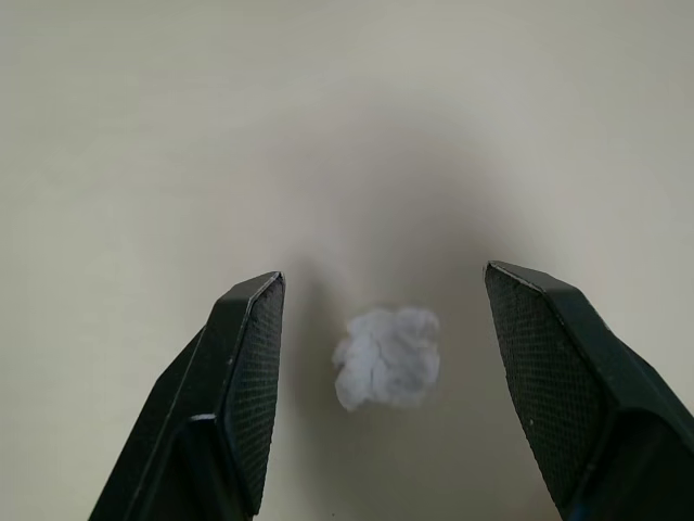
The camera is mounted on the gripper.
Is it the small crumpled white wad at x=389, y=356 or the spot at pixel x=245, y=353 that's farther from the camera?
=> The small crumpled white wad at x=389, y=356
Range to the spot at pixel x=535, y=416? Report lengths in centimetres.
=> About 7.4 cm
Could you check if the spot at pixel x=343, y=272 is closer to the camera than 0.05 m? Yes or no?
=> No
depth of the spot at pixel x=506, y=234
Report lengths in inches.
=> About 6.0 in
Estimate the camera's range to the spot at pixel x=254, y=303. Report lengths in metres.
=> About 0.075 m
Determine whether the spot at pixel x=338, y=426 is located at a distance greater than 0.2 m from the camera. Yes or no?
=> No
